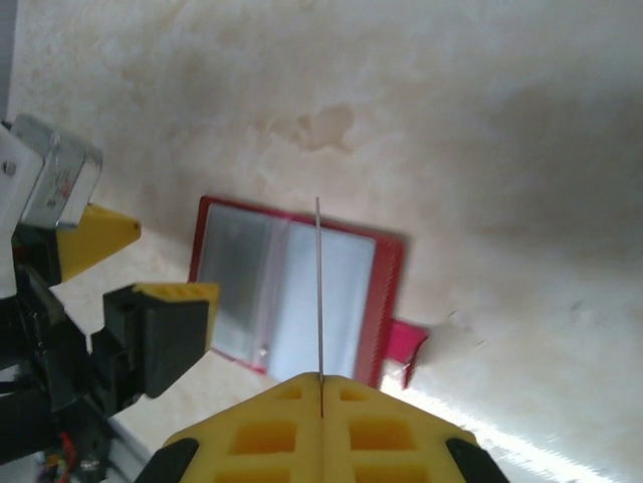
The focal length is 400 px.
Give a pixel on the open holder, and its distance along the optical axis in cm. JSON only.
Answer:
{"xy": [301, 292], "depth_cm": 23.8}

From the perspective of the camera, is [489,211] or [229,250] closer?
[489,211]

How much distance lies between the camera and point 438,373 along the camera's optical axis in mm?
192

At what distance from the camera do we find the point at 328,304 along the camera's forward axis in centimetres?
22.7

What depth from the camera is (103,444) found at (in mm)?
356

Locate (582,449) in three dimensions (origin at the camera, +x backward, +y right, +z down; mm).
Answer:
(-159, 106, 83)

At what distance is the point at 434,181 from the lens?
194mm

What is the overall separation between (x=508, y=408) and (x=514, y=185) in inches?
3.89

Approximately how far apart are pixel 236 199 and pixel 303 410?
0.215 m

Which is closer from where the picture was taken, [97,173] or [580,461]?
[580,461]

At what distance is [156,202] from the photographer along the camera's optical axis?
325 millimetres

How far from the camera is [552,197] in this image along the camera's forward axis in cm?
16.6

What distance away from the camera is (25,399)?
381 mm

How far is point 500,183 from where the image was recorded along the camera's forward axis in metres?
0.177

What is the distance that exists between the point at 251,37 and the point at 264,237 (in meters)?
0.136

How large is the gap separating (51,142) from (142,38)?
22.1cm

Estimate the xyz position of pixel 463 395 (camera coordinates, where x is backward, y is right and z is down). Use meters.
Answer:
(-0.185, 0.067, 0.071)
